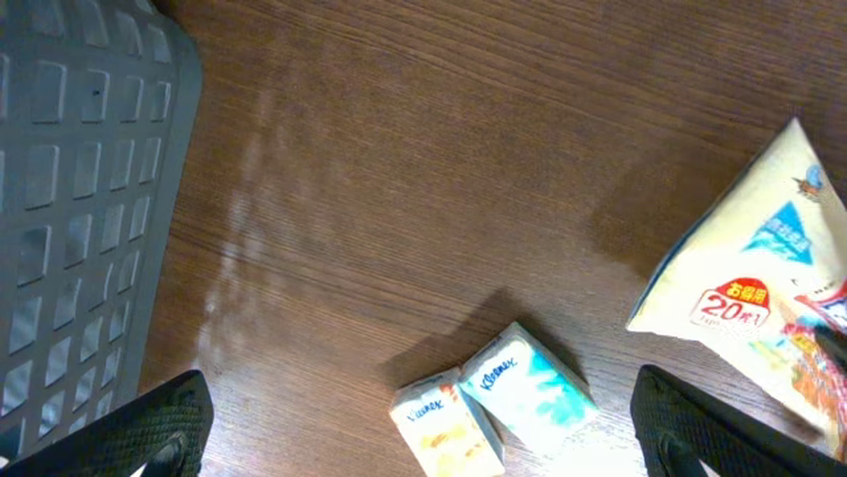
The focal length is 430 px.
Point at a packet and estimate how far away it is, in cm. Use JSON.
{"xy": [442, 423], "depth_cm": 28.4}
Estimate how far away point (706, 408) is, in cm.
7.3
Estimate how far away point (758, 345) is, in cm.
23.8
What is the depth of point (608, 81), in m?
0.246
